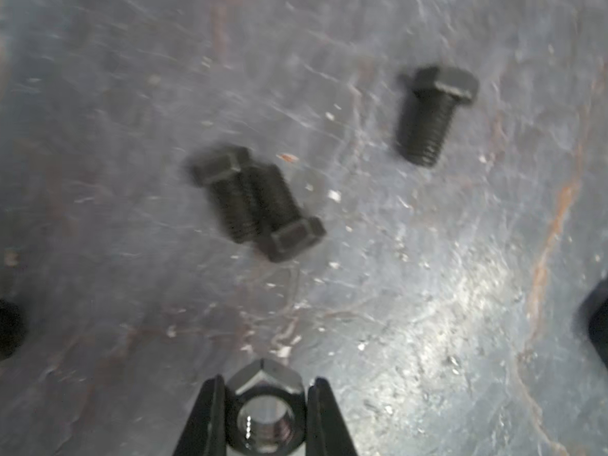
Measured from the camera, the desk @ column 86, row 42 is 0.140m away.
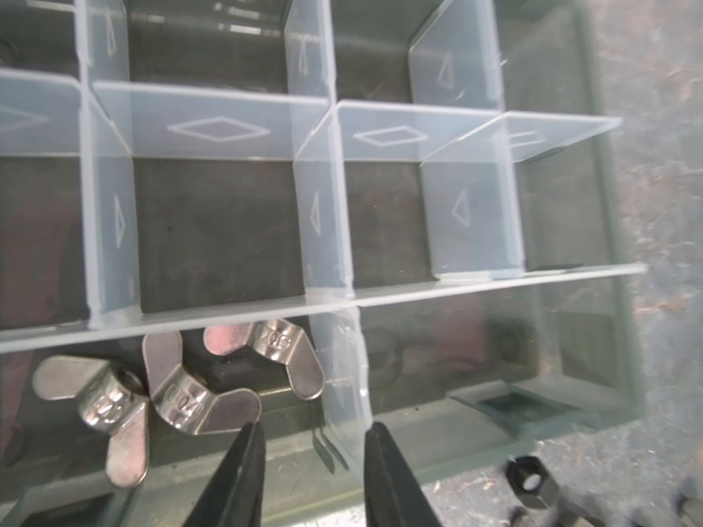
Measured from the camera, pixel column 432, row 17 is 0.169m away.
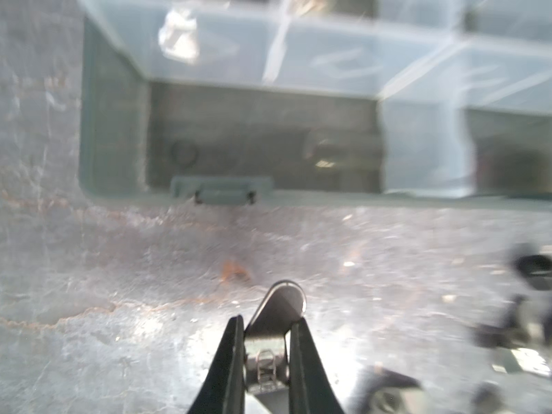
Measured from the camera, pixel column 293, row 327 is 0.086m away.
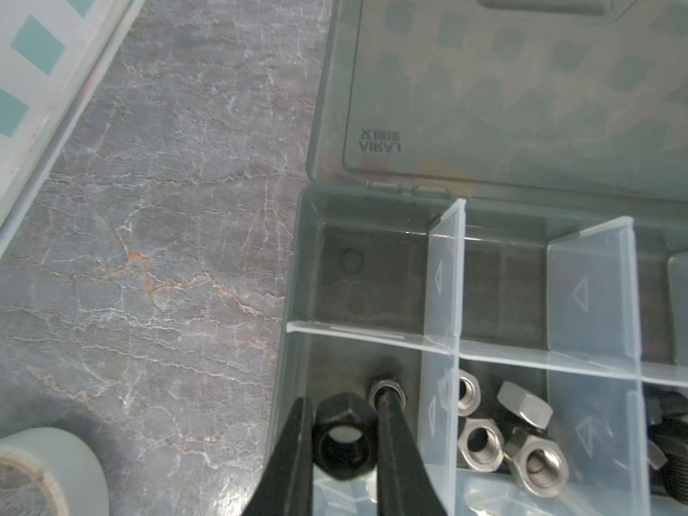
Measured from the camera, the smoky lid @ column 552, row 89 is 0.195m away.
